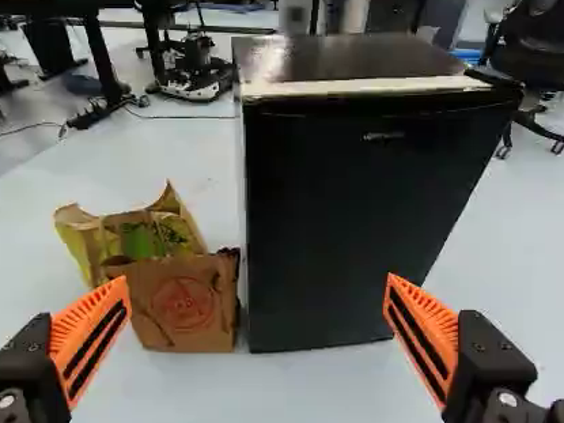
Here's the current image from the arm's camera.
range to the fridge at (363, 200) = 639 mm
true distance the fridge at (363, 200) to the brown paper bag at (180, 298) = 581 mm
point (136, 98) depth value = 2345 mm
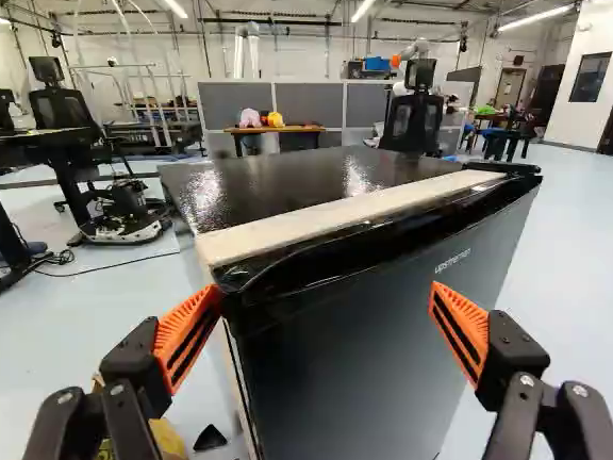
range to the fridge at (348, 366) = 225 mm
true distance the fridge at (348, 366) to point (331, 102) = 3248 mm
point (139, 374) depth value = 109 mm
